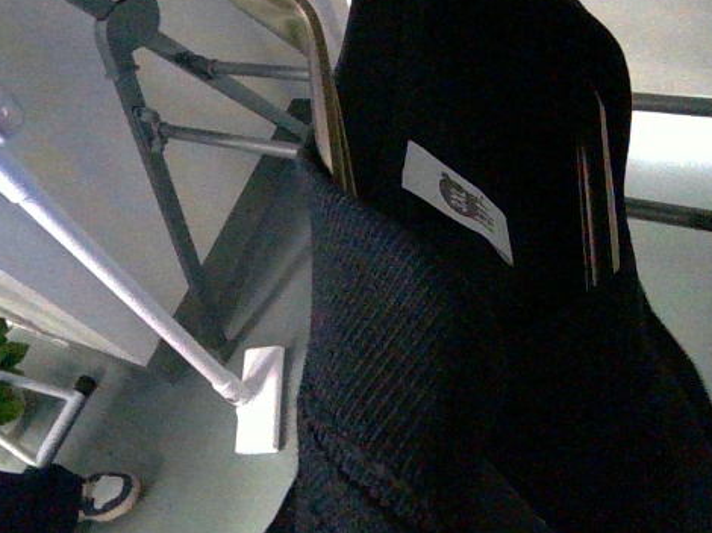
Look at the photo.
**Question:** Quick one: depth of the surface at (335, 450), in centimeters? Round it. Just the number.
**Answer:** 6

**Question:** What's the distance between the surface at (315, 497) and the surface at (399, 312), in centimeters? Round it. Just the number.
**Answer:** 2

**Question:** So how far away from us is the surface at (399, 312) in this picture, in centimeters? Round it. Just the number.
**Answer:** 6

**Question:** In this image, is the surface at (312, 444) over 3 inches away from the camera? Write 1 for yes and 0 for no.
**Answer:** 0

